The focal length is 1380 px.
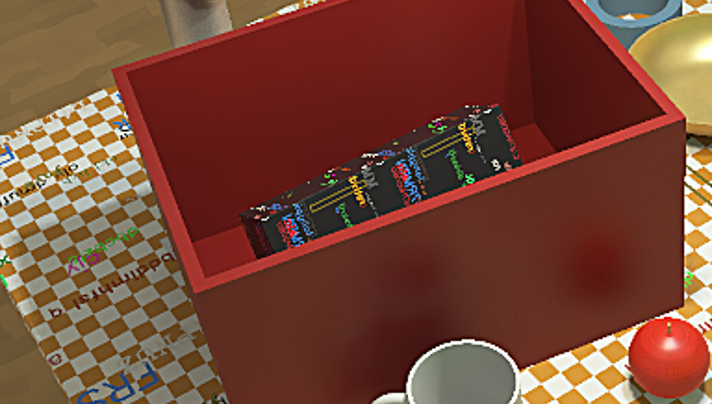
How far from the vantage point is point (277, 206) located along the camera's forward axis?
3.773ft

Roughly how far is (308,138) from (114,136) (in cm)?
28.1

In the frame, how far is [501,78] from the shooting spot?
4.487ft

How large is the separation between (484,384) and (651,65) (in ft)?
1.529

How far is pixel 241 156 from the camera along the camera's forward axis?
1.320 meters

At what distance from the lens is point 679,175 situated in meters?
1.105

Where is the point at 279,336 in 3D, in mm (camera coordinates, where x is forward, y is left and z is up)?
(1065, 59, -103)

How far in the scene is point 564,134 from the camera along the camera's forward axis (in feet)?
4.387

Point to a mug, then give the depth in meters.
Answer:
(462,399), 1.148 meters

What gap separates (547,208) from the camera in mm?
1077

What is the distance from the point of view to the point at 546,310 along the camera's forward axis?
3.784 feet

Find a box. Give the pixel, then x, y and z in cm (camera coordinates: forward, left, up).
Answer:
[386,180], at (115.8, -2.6, 1.8)

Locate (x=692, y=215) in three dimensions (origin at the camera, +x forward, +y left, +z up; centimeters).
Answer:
(129.4, -31.7, -1.3)

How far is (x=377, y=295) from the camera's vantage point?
42.26 inches
